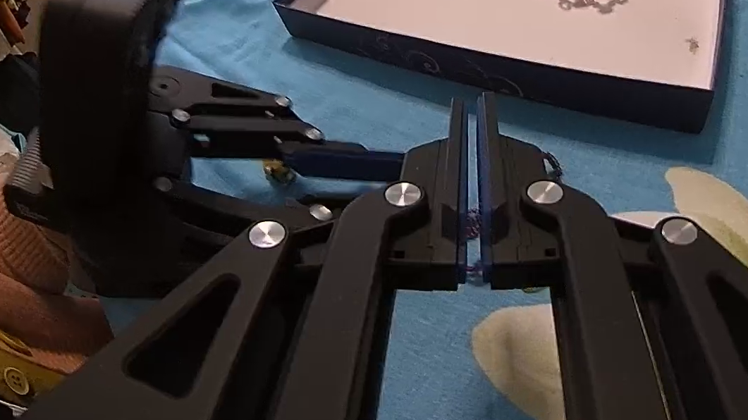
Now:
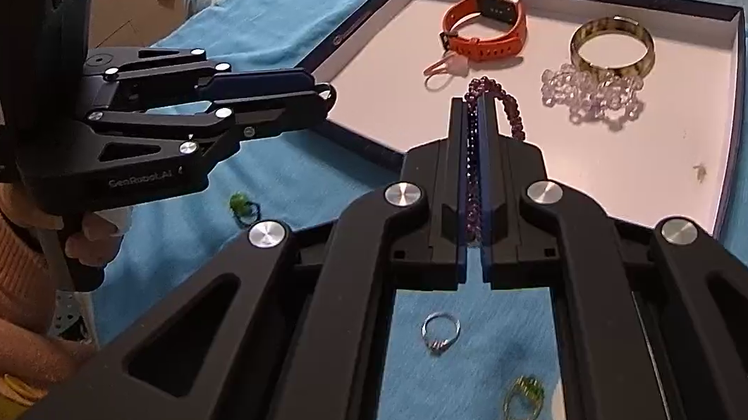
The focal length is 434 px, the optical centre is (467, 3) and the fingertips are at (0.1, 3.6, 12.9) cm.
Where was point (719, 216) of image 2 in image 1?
[715, 84]
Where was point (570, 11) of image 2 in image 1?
out of view
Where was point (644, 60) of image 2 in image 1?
out of view
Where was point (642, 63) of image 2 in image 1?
out of view
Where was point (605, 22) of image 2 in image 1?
out of view
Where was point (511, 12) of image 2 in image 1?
out of view
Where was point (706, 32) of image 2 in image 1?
out of view
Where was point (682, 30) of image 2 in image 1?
out of view
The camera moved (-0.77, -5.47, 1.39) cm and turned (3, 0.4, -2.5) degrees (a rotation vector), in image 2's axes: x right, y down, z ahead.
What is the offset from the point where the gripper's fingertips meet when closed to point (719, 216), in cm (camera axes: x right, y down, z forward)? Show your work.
In image 1: (715, 84)
Lens distortion: too large to triangulate
Depth by eye ≈ 16.2 cm
Right of the camera ≈ 11.9 cm
Down from the camera ≈ 10.1 cm
Offset = (right, down, depth) - fingertips = (11.9, 10.1, 16.2) - (0.1, 3.6, 12.9) = (11.8, 6.5, 3.3) cm
If I closed now, would that point be between the fingertips? no
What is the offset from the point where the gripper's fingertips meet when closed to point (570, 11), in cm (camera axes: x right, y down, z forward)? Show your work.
In image 1: out of view, so can't triangulate
Depth by eye ≈ 34.5 cm
Right of the camera = (x - centre x) · depth / focal length = (570 - 467) · 34.5 / 434 = 8.2 cm
Down from the camera = (y - centre y) · depth / focal length = (11 - 3) · 34.5 / 434 = 0.6 cm
Offset = (right, down, depth) - fingertips = (8.2, 0.6, 34.5) - (0.1, 3.6, 12.9) = (8.1, -3.0, 21.6) cm
If I closed now, would that point be between the fingertips? no
